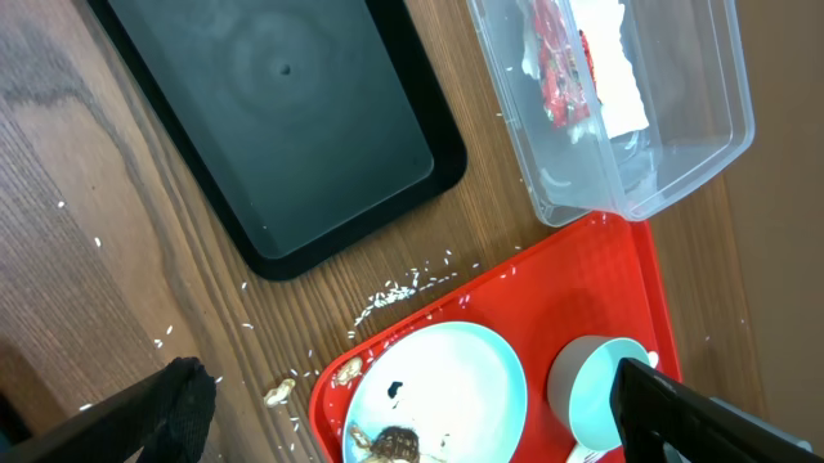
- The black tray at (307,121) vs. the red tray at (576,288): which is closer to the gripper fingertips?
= black tray
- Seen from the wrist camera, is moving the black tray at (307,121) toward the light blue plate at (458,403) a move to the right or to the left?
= right
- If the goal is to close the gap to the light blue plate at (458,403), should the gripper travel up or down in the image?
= down
